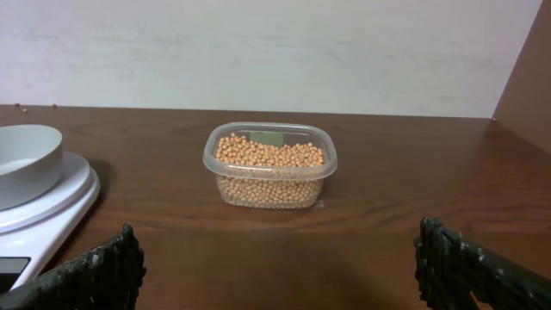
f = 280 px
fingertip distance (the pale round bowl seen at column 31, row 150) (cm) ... 38.4
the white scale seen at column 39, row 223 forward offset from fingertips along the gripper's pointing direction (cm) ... 15.6
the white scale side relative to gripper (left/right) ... left
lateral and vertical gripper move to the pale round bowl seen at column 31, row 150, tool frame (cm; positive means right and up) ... -29.7, -6.5
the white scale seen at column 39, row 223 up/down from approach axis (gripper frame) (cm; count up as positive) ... -11.3
